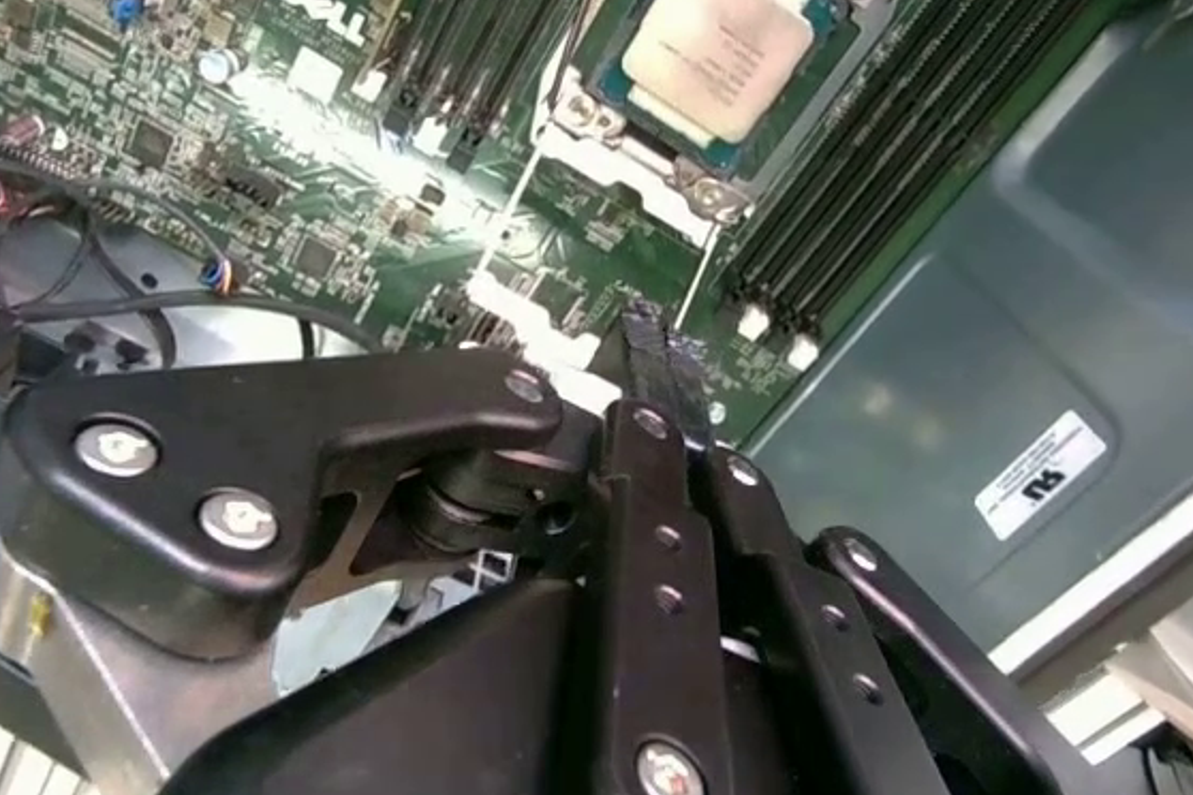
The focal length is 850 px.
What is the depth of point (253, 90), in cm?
25.1
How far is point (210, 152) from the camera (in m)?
0.260
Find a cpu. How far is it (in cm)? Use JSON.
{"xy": [723, 39], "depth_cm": 23.4}
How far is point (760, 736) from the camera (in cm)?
8.2
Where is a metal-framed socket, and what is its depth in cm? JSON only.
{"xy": [691, 182], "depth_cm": 26.0}
